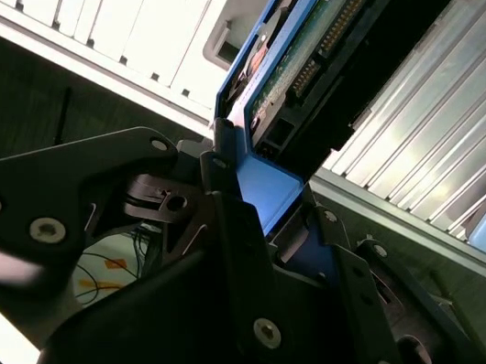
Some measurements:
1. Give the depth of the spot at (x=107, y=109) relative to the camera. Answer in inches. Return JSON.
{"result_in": 51}
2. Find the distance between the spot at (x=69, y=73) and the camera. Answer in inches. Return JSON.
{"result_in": 48}
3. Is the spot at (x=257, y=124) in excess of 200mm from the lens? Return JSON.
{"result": false}
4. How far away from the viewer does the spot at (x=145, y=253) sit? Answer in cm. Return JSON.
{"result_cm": 139}
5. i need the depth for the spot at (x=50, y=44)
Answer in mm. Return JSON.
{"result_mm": 404}
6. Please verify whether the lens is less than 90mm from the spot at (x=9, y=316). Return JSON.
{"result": true}
